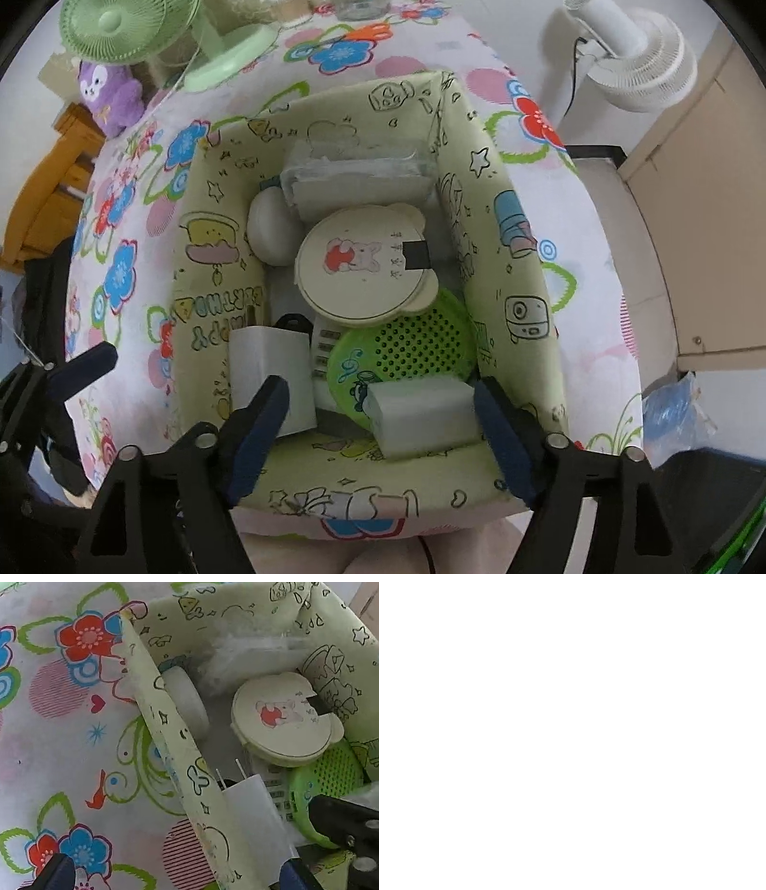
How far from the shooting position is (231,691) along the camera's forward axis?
0.21m

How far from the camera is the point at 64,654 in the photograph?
10.46 inches

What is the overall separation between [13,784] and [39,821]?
42 mm

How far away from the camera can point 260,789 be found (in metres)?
0.15

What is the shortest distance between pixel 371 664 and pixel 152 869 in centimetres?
21.4

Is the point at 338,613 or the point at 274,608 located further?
the point at 274,608

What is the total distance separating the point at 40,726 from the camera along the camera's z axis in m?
0.23

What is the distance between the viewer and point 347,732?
0.705 ft

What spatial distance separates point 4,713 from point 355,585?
1422mm

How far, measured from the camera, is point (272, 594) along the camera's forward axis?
0.621 feet

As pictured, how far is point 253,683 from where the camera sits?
209 mm

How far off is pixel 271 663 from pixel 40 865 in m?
0.23

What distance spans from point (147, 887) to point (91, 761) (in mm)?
108

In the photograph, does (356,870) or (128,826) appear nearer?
(356,870)

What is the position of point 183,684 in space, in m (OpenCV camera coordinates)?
(-0.004, -0.035, 0.194)

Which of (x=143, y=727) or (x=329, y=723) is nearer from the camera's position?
(x=329, y=723)

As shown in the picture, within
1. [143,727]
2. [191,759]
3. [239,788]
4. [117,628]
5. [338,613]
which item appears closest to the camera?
[191,759]

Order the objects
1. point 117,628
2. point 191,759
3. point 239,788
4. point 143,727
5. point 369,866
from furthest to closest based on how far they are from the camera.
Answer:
point 117,628, point 143,727, point 239,788, point 191,759, point 369,866

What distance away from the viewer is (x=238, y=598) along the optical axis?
0.18 m

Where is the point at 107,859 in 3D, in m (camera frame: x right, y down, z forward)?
(-0.061, 0.090, 0.196)

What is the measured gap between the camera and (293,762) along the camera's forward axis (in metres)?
0.18

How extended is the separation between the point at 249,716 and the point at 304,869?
0.11 m

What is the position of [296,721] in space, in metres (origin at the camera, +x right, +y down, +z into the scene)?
(0.073, -0.012, 0.193)
